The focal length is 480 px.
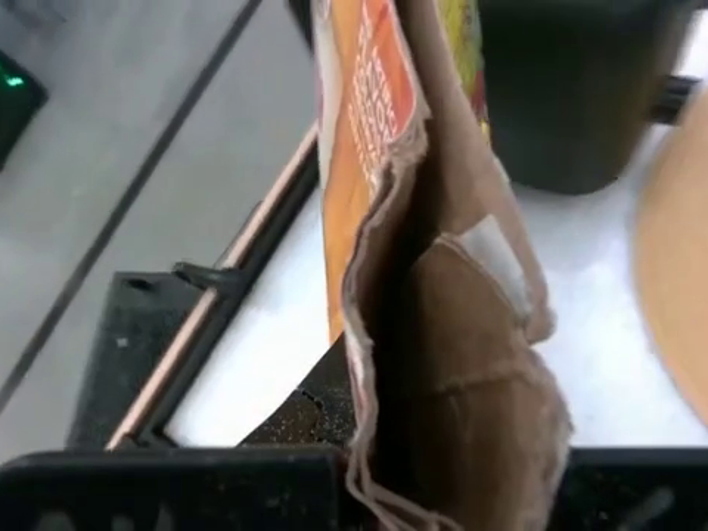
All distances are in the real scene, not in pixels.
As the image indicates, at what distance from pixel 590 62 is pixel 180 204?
63.51 inches

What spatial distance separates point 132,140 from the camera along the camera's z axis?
188.4 cm

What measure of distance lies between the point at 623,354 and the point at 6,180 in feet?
8.267

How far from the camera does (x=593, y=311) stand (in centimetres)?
34.7

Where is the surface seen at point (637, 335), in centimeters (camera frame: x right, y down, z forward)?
(19.2, 4.8, 33.3)

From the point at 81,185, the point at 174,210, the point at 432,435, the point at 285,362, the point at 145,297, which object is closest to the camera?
the point at 432,435

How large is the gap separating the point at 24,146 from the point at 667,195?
8.339ft

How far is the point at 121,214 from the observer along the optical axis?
1.746 meters

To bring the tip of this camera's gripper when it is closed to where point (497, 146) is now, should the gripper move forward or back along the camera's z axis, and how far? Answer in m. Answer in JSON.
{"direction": "forward", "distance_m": 0.224}

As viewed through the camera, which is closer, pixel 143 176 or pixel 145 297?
pixel 145 297

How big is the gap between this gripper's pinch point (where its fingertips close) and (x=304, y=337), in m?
0.311

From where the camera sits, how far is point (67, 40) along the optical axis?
7.607 feet

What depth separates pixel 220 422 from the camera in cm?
41.1

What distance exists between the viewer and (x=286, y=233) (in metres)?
0.460

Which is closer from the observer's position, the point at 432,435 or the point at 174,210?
the point at 432,435

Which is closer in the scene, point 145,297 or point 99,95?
point 145,297

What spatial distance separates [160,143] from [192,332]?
160.9cm

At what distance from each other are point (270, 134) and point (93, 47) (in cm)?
126.0

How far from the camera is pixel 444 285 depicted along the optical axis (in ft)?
0.244

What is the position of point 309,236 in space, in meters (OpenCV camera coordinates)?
(-0.043, -0.027, 0.450)

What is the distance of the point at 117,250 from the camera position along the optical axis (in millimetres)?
1694

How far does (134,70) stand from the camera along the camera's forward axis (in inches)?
80.46

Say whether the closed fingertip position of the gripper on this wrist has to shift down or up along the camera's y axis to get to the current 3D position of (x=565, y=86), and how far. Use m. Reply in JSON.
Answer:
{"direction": "up", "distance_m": 0.115}

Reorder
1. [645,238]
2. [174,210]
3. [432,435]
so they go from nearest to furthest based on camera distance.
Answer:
[432,435] < [645,238] < [174,210]

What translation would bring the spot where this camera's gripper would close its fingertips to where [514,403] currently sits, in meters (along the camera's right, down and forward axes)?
(0.014, -0.005, -0.055)

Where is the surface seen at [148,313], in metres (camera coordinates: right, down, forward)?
(-0.354, 0.082, 0.800)

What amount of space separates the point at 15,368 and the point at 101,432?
1.238 metres
